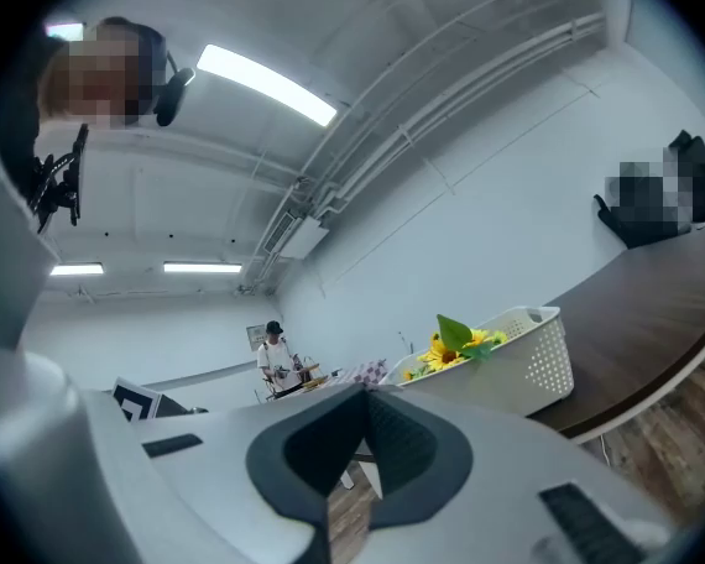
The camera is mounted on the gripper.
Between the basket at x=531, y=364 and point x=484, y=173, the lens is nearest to the basket at x=531, y=364.
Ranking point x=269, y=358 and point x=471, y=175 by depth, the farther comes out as point x=269, y=358.
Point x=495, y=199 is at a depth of 152 centimetres.
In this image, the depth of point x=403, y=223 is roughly 225 centimetres.
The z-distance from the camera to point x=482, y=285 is 164 centimetres.
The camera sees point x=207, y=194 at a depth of 208 centimetres.
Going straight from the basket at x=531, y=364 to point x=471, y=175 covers 222 centimetres.
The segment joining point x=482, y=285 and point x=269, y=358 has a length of 272 centimetres.
